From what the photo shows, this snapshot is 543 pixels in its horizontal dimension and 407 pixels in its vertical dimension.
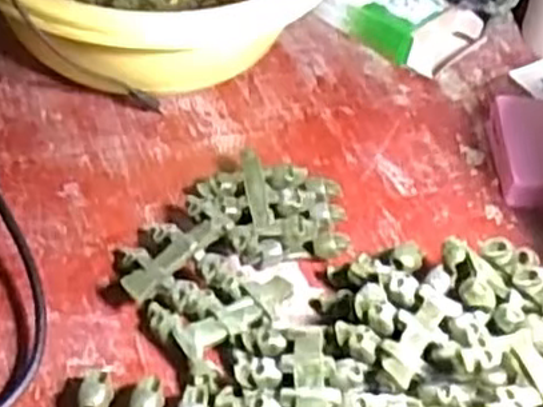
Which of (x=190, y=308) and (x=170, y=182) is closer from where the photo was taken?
(x=190, y=308)

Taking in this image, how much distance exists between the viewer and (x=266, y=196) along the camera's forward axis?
0.443 metres

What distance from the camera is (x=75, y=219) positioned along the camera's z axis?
0.435 metres

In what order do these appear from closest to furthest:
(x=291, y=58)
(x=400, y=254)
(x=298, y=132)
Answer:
(x=400, y=254), (x=298, y=132), (x=291, y=58)

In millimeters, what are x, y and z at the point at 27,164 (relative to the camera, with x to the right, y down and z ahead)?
(-134, -21, 460)

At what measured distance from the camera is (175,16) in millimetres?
428

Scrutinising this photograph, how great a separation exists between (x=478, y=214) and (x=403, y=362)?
152 millimetres

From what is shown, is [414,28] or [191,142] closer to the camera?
[191,142]

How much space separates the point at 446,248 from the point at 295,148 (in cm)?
12.3

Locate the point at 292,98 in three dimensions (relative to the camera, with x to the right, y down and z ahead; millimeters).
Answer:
(13, -66, 530)

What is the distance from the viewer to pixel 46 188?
448 mm

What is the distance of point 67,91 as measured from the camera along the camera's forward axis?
501 mm

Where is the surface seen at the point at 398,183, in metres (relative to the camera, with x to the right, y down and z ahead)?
(0.072, -0.012, 0.486)

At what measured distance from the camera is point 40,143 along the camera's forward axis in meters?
0.472

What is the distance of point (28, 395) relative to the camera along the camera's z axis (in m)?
0.364

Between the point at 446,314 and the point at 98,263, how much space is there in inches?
6.59

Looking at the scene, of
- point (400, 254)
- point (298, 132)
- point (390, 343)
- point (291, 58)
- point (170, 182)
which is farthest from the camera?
point (291, 58)

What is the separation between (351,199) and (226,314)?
0.388 feet

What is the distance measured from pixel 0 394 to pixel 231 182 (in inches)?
6.19

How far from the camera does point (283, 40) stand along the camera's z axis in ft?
1.854

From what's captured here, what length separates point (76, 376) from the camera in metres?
0.377

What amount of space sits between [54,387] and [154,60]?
0.590ft

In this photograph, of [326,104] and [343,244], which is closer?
[343,244]
